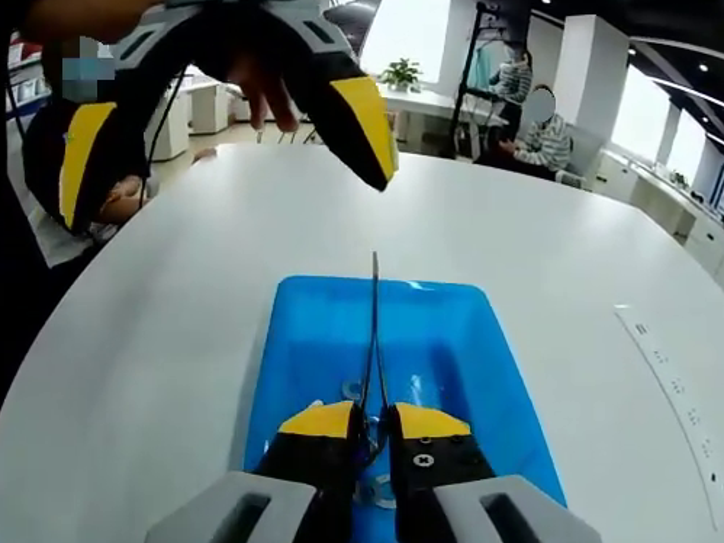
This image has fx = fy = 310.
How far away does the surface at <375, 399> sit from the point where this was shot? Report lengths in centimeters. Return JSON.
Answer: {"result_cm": 16.9}
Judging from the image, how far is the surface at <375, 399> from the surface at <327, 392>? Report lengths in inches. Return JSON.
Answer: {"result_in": 1.1}
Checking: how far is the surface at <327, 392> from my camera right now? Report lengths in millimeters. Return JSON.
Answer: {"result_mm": 169}
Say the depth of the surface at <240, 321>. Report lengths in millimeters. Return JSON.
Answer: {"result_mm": 208}
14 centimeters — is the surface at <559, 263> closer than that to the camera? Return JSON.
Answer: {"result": false}
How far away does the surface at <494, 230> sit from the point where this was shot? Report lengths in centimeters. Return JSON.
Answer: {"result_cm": 36.2}
